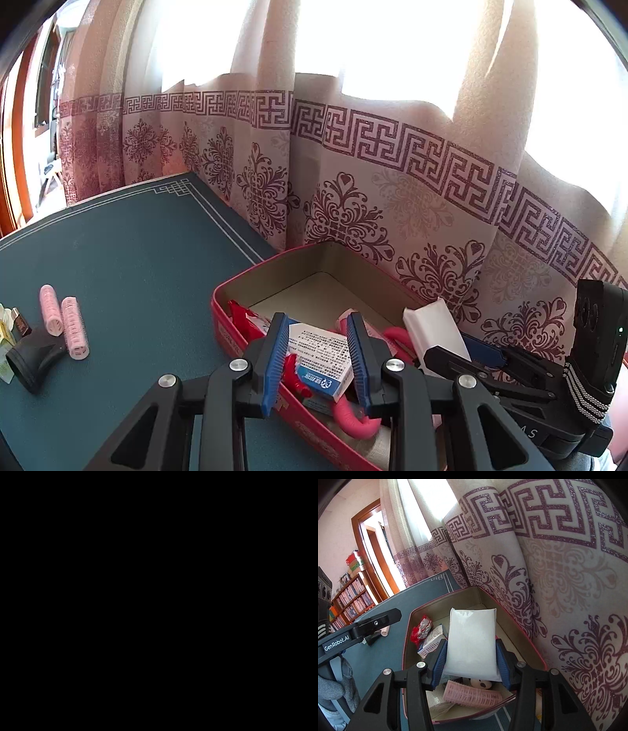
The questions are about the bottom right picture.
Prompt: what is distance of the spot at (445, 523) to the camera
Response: 192 millimeters

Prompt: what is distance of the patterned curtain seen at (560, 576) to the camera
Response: 65 millimeters

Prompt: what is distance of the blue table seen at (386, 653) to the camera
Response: 256 millimeters

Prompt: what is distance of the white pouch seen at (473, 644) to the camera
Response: 109 millimeters

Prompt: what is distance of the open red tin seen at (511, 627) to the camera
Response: 181 millimeters

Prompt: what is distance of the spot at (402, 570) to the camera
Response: 804 millimeters

